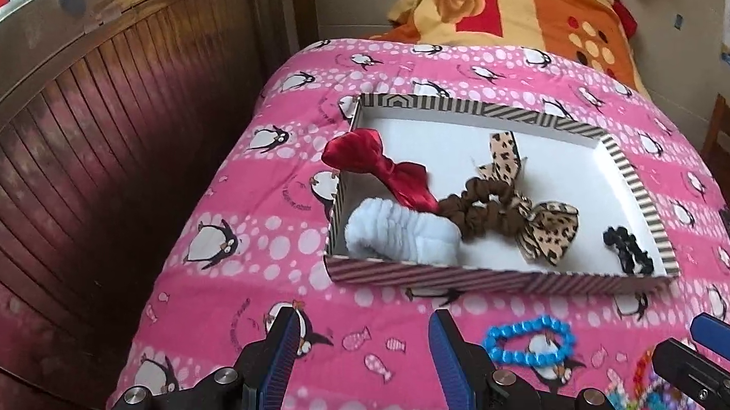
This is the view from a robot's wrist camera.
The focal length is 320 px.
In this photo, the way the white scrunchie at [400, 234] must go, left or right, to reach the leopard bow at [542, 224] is right.
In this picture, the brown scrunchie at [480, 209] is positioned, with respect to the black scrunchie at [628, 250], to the left.
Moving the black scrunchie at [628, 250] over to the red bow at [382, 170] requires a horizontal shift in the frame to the left.
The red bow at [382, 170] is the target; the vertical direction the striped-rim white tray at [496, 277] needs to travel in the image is up.
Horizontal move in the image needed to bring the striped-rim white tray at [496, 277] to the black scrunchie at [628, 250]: right.
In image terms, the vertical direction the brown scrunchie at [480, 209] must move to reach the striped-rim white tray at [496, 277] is down.
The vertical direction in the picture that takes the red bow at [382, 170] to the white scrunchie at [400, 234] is down.
